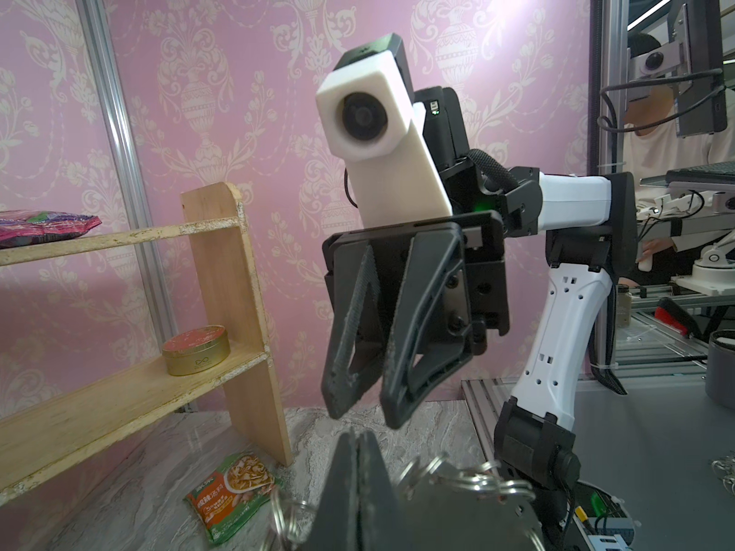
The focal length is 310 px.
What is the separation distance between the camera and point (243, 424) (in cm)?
64.5

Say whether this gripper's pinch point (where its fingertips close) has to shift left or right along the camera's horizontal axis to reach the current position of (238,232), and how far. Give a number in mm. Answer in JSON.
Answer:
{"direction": "left", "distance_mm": 199}

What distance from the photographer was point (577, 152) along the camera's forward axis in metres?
0.621

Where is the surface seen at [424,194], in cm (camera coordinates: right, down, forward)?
(2.8, -3.8, 15.6)

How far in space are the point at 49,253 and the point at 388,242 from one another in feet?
1.208

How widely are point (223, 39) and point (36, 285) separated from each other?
22.23 inches

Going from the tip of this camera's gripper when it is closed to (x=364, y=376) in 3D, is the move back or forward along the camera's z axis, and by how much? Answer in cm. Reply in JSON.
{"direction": "forward", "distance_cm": 4.1}

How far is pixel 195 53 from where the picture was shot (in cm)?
64.7

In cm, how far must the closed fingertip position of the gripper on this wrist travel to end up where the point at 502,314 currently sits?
11.3

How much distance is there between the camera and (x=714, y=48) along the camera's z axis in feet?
1.280

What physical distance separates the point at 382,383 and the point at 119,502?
70.7 centimetres

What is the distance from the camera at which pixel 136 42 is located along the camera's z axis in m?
0.653

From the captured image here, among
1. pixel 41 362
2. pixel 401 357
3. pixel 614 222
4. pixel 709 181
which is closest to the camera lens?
pixel 401 357

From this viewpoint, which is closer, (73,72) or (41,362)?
(41,362)

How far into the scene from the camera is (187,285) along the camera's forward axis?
765mm

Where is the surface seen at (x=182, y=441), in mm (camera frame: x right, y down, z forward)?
(-404, 337, 667)

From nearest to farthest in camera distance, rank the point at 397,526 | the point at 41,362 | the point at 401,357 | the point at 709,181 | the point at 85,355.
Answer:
the point at 397,526, the point at 401,357, the point at 709,181, the point at 41,362, the point at 85,355

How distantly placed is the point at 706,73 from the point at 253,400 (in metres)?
0.783

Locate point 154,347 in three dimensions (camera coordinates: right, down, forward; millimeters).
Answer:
(-531, 168, 758)

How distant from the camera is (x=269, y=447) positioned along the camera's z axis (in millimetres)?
590

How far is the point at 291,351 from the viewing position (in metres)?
0.777

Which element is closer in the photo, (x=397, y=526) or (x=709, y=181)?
(x=397, y=526)

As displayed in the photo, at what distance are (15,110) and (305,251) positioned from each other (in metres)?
0.543

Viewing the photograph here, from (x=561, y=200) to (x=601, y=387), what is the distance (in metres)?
0.525

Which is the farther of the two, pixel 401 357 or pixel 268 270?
pixel 268 270

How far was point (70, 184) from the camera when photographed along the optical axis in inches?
22.95

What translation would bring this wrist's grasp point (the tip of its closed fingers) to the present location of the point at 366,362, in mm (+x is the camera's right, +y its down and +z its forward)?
(3, -12, 49)
